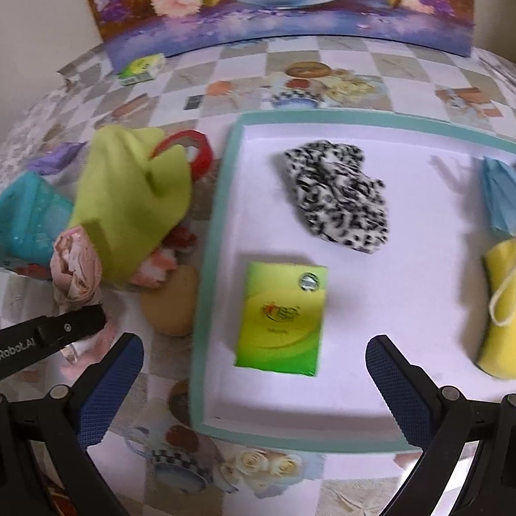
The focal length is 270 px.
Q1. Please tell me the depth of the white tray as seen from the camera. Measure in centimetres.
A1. 15.6 centimetres

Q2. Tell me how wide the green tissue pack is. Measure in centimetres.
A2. 4.5 centimetres

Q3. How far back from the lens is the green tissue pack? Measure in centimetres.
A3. 15.0 centimetres

